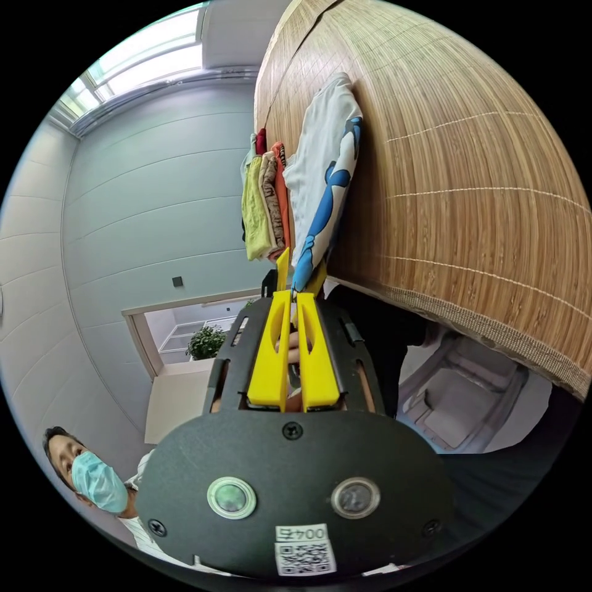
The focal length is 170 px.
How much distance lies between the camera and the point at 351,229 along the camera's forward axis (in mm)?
232

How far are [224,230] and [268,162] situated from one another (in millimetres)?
1248

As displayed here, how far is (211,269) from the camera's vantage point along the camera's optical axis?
1586mm

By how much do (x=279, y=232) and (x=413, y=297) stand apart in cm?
45.0

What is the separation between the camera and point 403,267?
0.17 meters

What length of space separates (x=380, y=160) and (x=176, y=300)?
6.394 feet

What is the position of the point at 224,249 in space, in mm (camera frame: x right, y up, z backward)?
(-734, 507, -1576)

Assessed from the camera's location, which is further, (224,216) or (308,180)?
(224,216)

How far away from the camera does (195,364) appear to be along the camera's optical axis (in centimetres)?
197.8

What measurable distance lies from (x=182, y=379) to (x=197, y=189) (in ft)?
6.89

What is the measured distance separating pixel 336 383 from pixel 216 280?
1.80 m

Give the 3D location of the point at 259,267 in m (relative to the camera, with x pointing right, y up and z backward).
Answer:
(-0.405, 0.340, -1.747)

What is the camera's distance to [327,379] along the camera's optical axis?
0.07m

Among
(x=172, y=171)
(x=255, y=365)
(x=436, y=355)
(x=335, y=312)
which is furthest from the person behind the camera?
(x=172, y=171)

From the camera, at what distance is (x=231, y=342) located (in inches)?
3.13

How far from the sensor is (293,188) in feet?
1.19

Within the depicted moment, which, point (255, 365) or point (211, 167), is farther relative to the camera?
point (211, 167)

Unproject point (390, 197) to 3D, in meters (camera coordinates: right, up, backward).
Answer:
(0.103, 0.115, -0.155)

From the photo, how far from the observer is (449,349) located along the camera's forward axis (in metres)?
0.46

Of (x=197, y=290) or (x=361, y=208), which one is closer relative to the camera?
(x=361, y=208)

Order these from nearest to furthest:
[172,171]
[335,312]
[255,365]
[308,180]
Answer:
[255,365]
[335,312]
[308,180]
[172,171]

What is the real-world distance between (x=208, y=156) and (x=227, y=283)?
4.432 ft

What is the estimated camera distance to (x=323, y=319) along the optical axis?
0.310 feet
